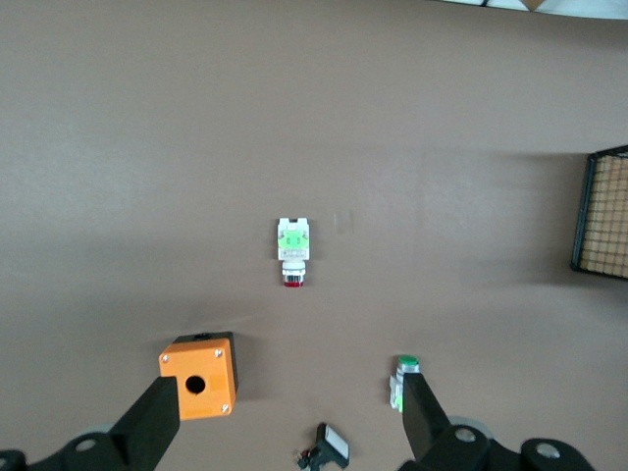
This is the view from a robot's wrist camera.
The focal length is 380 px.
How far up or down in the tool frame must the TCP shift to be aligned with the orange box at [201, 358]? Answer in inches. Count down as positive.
3.5
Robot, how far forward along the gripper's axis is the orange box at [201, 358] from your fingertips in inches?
9.6
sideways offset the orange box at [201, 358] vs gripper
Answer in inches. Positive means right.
-4.6
